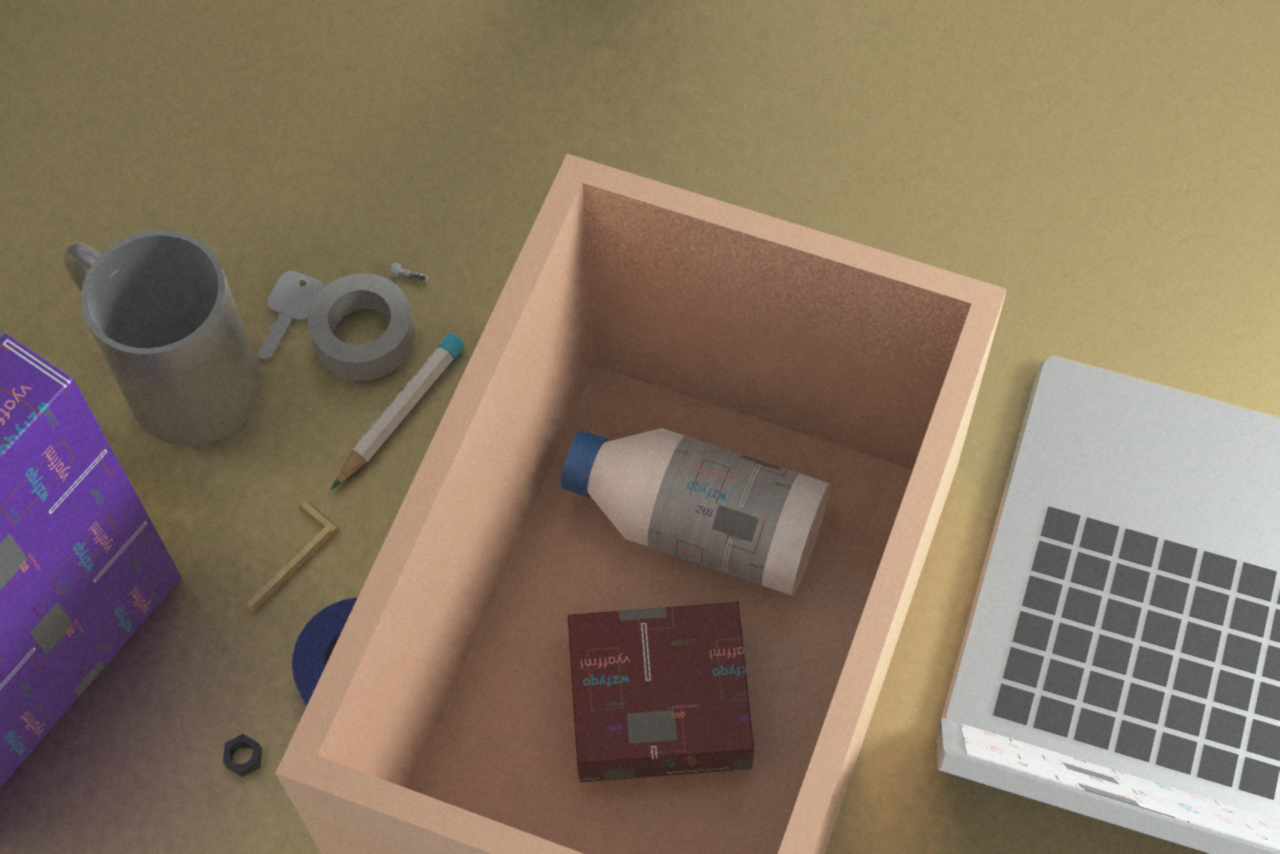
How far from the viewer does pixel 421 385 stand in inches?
40.98

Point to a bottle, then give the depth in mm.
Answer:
[702,503], 958 mm

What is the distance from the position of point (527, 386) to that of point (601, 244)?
75 millimetres

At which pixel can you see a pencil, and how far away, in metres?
(401,406), 1.035 metres

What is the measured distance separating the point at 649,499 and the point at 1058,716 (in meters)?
0.213

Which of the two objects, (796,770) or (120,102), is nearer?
(796,770)

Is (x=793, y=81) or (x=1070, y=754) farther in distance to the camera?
(x=793, y=81)

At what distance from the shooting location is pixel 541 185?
1.105 meters

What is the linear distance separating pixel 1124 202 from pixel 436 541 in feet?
1.466

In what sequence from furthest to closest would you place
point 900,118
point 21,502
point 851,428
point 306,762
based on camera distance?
point 900,118 > point 851,428 > point 21,502 > point 306,762

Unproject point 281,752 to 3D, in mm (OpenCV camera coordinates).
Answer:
(-167, 152, 965)

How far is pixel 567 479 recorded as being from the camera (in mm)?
985

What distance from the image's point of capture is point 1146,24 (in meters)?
1.148

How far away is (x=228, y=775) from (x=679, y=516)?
241 mm

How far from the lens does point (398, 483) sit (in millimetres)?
1027

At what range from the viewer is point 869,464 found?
3.362ft

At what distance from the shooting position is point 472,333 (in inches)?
41.93

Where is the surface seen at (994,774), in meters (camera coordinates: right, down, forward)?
(0.131, 0.129, 0.767)

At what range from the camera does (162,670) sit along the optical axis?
3.229ft
